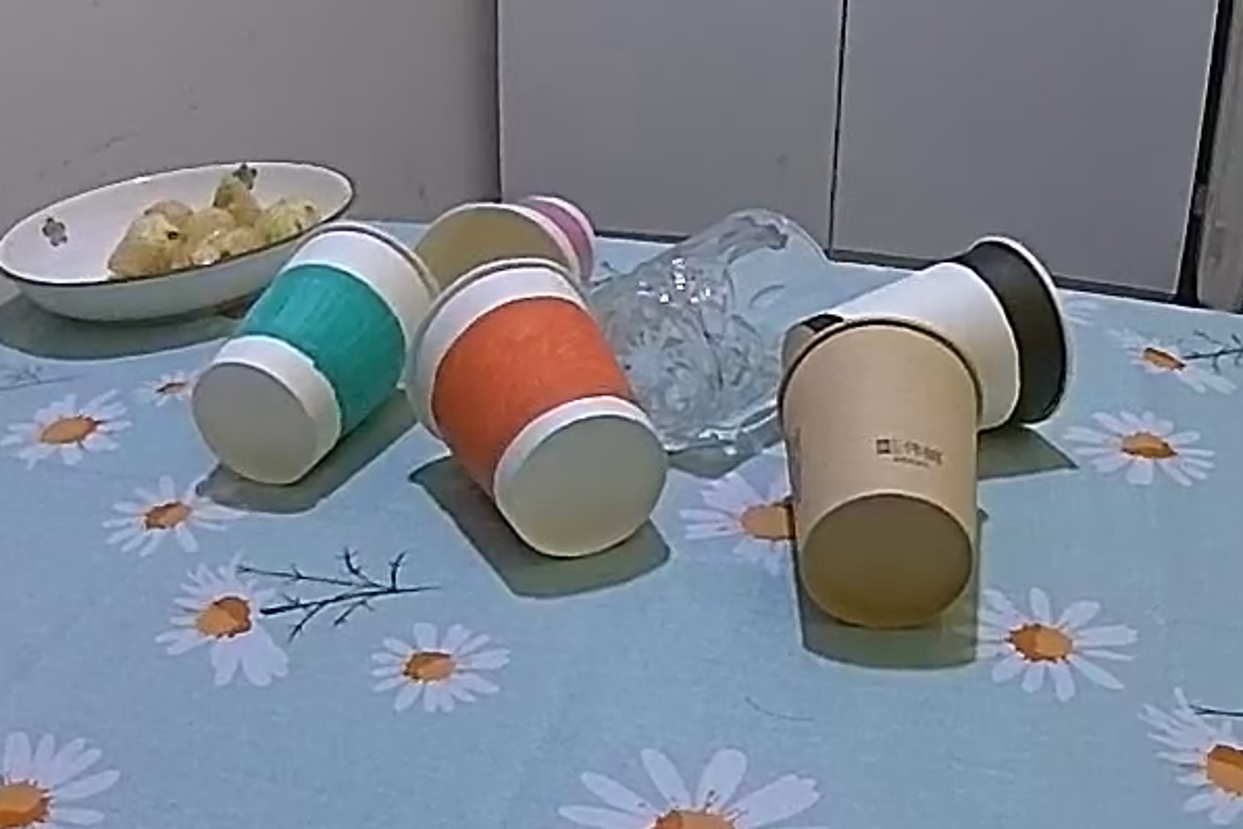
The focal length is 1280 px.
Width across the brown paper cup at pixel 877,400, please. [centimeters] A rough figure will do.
5

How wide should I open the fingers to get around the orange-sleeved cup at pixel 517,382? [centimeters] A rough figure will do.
6

